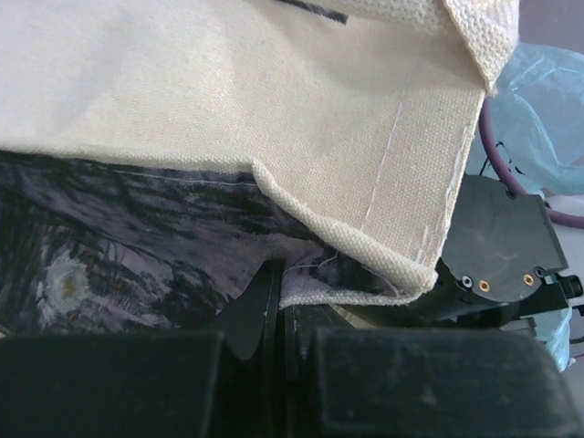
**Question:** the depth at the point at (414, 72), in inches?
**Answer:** Approximately 4.8 in.

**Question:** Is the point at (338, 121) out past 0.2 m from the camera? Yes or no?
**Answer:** No.

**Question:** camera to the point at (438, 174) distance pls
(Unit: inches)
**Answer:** Approximately 4.4 in.

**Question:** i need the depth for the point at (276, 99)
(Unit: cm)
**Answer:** Approximately 12.8 cm.

